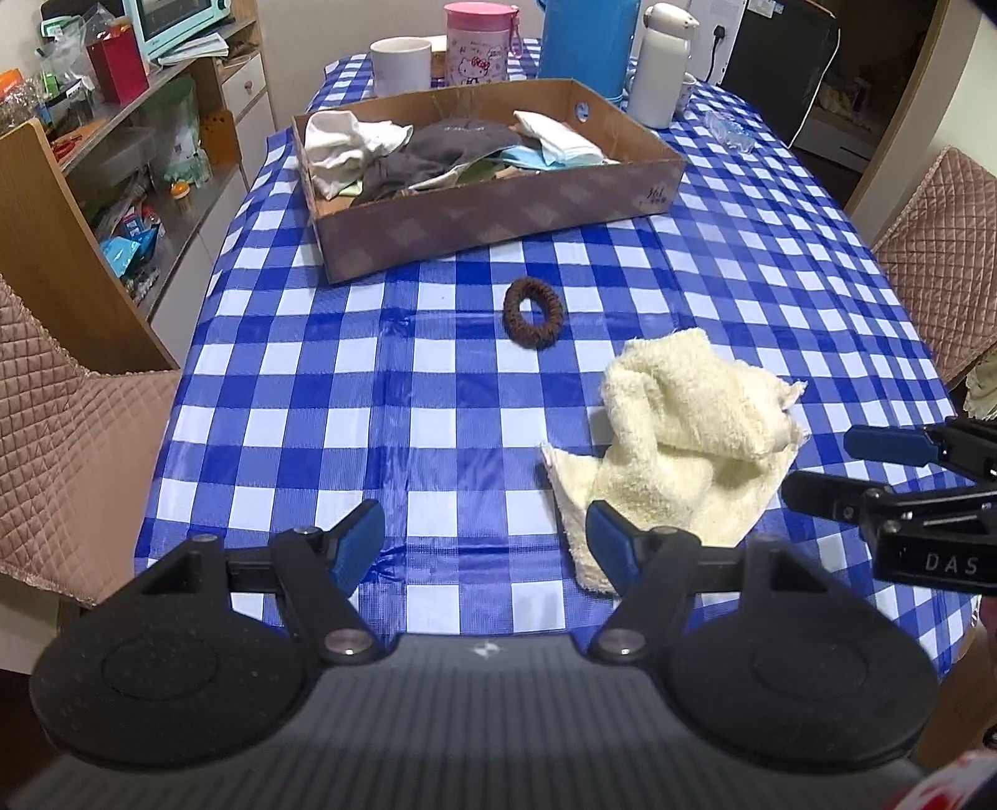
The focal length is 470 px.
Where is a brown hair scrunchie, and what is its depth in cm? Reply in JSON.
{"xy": [533, 304], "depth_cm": 34.1}
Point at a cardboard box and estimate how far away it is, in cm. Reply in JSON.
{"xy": [498, 218], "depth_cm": 34.8}
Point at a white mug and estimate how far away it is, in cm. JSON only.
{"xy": [400, 63], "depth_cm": 47.4}
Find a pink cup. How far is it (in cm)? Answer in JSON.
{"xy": [478, 43], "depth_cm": 46.7}
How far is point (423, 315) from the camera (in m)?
0.327
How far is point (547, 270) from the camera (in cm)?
36.1
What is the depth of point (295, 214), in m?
0.390
